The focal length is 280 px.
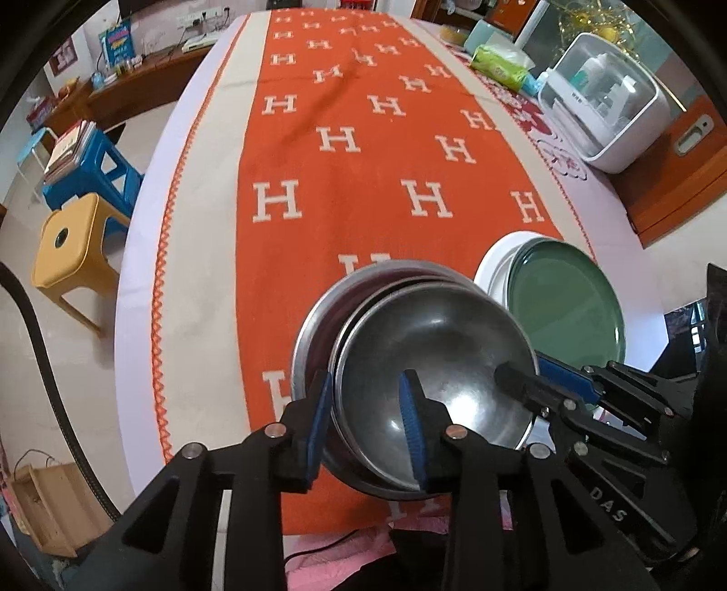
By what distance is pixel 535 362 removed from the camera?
0.13 m

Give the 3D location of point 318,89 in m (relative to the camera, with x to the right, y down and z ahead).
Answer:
(-0.058, -0.292, 0.287)

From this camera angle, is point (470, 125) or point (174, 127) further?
point (470, 125)

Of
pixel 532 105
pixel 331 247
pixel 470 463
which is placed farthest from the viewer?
pixel 532 105

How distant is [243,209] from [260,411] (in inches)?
6.43

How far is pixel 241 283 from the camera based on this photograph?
0.642 feet

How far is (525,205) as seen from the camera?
28.3 centimetres

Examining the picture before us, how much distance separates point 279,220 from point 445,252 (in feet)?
0.48

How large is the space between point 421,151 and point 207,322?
0.27 m

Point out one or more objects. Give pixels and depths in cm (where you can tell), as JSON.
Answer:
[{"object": "green tissue pack", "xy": [500, 63]}, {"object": "green plate", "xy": [568, 309], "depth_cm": 22.0}, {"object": "white plate", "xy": [495, 268], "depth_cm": 21.7}, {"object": "orange H-patterned cloth", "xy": [363, 182], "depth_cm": 24.4}, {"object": "yellow stool", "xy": [68, 245]}, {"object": "blue stool", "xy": [95, 172]}]

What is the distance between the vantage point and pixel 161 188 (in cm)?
20.7

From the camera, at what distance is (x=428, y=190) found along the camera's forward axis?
0.26 meters

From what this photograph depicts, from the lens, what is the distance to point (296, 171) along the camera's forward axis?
235 mm

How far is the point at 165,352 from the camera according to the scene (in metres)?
0.17

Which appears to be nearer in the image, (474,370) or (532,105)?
(474,370)

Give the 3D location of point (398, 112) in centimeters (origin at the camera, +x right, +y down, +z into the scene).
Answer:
(4.7, -25.3, 29.4)

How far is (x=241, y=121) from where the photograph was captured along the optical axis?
24.8 centimetres

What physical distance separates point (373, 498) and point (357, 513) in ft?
0.05
